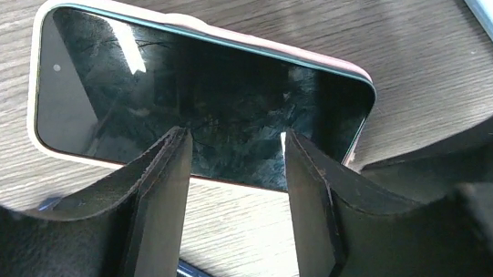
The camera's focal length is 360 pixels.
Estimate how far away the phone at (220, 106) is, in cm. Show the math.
Real size ≈ 15.1 cm
Endpoints: (31, 67), (357, 135)
Apparent size = sqrt((357 - 31)^2 + (135 - 67)^2) = 333 px
Depth = focal length * real size / apparent size = 360 * 15.1 / 333 = 16.3 cm
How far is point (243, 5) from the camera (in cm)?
16.0
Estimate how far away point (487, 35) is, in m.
0.180
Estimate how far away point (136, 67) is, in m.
0.151
